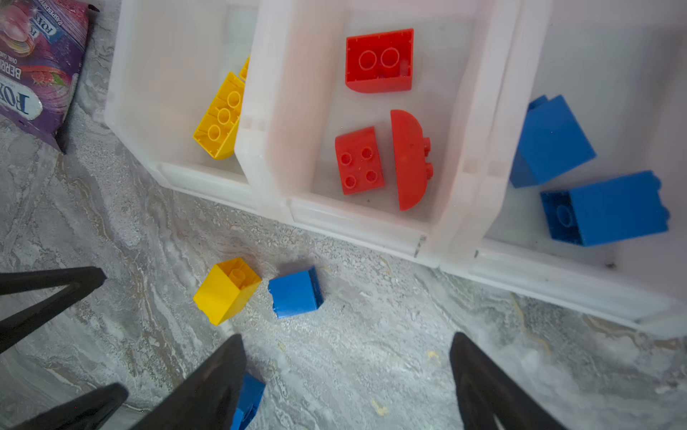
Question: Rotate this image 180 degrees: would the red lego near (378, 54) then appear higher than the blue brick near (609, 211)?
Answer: No.

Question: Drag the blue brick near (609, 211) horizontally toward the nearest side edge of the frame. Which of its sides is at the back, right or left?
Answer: Left.

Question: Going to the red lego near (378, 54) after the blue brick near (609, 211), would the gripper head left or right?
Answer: Left.

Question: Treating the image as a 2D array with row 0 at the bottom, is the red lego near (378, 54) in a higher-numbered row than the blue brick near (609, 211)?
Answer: Yes.

